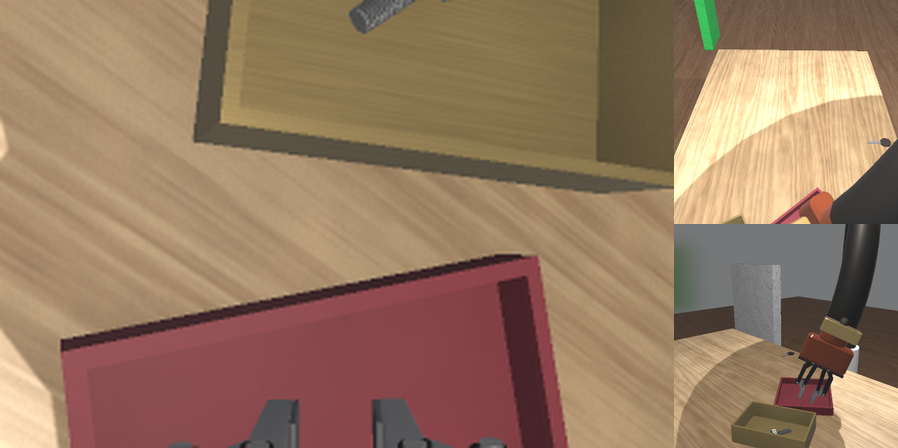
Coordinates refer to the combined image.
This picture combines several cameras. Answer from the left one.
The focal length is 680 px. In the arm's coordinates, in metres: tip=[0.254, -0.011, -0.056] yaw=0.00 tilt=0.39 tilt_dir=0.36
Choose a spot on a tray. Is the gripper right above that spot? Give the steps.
Tray: pixel (336, 376)
Spot straight below the gripper: (317, 419)
Gap right in the image ≈ 0.005 m
Gap up in the image ≈ 0.010 m
Image right, in the arm's axes = (cos(yaw), sin(yaw)) = (cos(0.00), sin(0.00)) = (1.000, 0.000)
Image up, in the arm's axes = (-sin(yaw), cos(yaw)) = (0.000, 1.000)
Move = gap right * image right + gap up * image up = 0.005 * (1.000, 0.000) + 0.010 * (0.000, 1.000) = (0.005, 0.010) m
Goal = tip + move = (0.254, -0.011) + (0.005, 0.010) = (0.259, -0.001) m
Distance to move = sqrt(0.005^2 + 0.010^2) = 0.011 m
Lined up (within 0.02 m)? 0.011 < 0.02, so yes
